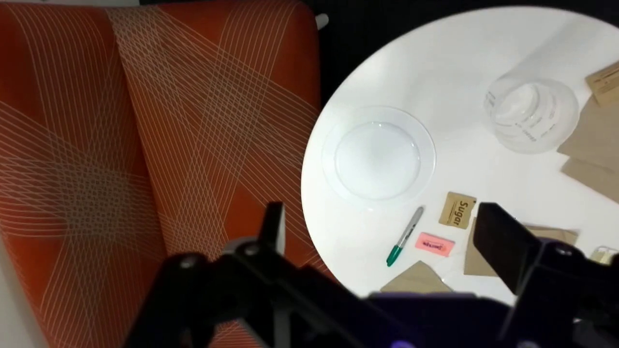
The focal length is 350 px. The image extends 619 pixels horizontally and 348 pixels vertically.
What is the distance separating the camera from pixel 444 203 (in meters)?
0.61

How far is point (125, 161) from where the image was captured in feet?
2.96

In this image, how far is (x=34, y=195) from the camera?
27.84 inches

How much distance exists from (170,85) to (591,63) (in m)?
0.84

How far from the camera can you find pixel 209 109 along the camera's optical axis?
897mm

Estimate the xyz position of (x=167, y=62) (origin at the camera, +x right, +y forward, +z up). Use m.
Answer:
(-0.353, 0.868, 0.276)

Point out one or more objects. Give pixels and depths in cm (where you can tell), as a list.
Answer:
- pen (405, 235): 64.3 cm
- brown packet (457, 210): 60.8 cm
- pink packet (435, 244): 64.2 cm
- clear plate (379, 159)

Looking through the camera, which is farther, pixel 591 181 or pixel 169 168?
pixel 169 168

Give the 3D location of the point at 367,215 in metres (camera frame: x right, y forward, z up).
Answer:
(0.100, 0.642, -0.074)

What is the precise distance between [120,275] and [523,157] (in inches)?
37.91

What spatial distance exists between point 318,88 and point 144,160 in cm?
51.4

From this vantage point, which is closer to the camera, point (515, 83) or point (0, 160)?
point (515, 83)

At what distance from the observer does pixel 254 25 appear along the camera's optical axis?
2.614ft

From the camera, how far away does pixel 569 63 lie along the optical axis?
1.594 ft

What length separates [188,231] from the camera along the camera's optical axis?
105.7cm

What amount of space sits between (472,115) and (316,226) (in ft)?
1.07

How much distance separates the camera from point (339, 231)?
0.67 m

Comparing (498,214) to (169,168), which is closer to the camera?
(498,214)
